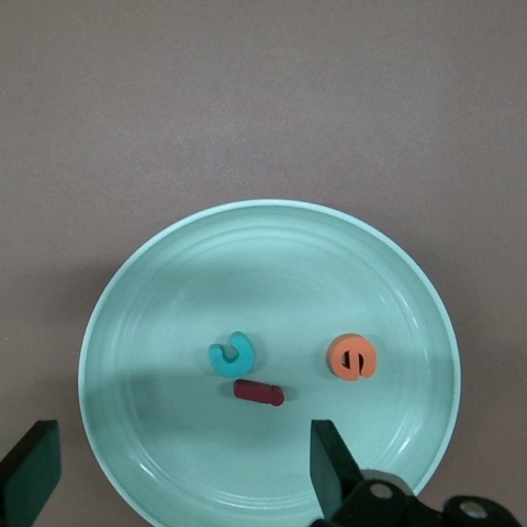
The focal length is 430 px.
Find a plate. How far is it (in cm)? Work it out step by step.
Pixel: (295, 275)
Edge pixels: (80, 363), (458, 363)
Span in pixels = 458 - 80 = 378 px
Physical span ~ 19.4 cm
Distance = focal length * physical span / span in pixels = 430 * 19.4 / 378 = 22.1 cm
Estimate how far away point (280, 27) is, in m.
0.223
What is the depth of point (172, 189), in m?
0.235
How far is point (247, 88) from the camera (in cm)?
22.7
